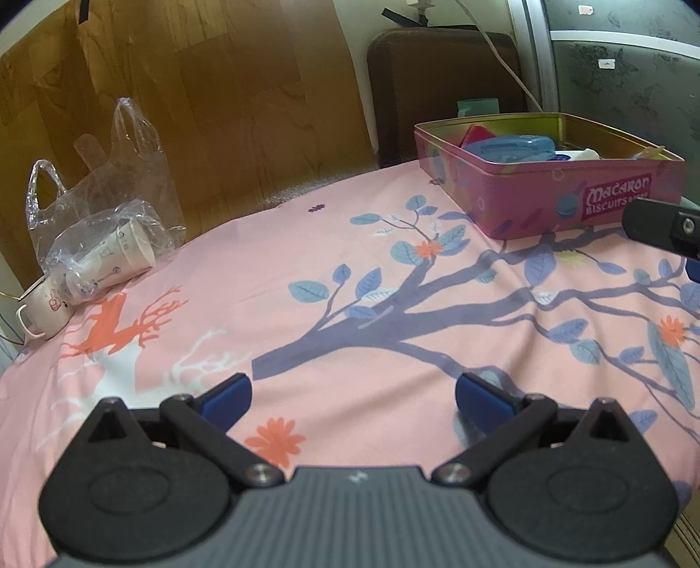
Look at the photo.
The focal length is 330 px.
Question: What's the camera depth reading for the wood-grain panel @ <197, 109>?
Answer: 39.0 cm.

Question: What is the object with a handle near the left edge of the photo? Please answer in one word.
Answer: Mug

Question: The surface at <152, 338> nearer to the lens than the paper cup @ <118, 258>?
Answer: Yes.

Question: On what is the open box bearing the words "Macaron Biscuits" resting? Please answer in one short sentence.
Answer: The box is resting on a pink cloth printed with branches and leaves.

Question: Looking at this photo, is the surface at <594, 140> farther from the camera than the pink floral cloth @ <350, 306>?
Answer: Yes.

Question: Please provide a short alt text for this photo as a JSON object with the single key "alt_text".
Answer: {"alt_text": "A dark gripper in front of a surface covered with patterned fabric, with several household items placed towards the back."}

